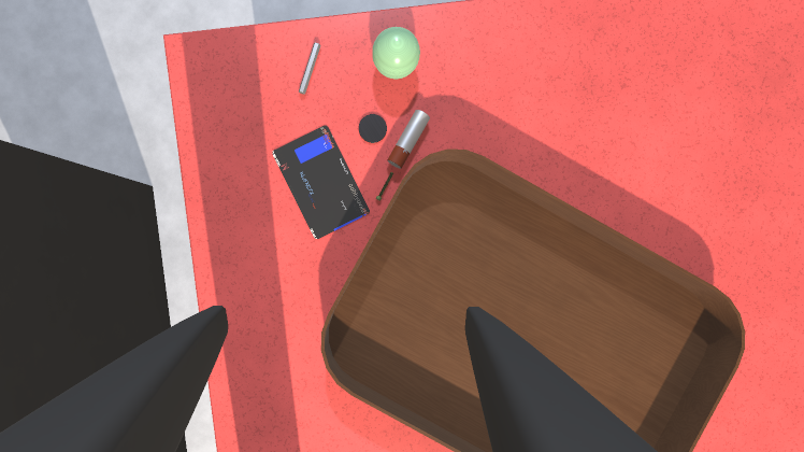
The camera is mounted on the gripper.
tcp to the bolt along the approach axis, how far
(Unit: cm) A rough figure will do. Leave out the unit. 28
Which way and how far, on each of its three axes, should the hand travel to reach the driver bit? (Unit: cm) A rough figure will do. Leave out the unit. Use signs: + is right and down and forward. -5, -5, 31
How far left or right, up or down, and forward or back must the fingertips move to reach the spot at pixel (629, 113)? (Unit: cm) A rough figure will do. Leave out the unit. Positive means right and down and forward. 23, -2, 31
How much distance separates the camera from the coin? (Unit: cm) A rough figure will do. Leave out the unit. 40
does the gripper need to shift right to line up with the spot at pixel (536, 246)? Yep
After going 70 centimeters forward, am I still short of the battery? Nope
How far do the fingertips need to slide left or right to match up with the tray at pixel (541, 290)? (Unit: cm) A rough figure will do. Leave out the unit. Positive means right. 15
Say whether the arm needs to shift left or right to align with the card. left
